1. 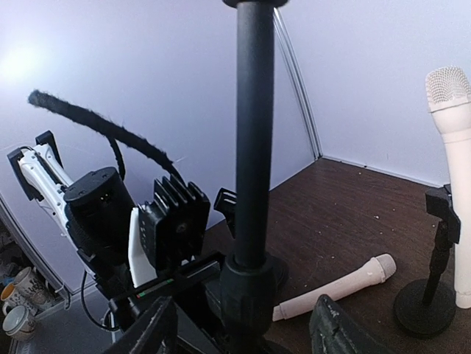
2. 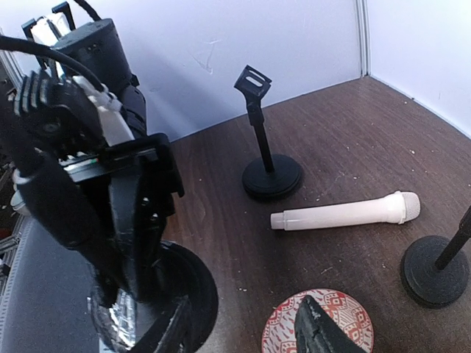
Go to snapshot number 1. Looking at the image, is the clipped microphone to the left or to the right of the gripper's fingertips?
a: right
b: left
a
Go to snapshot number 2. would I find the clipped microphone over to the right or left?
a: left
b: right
b
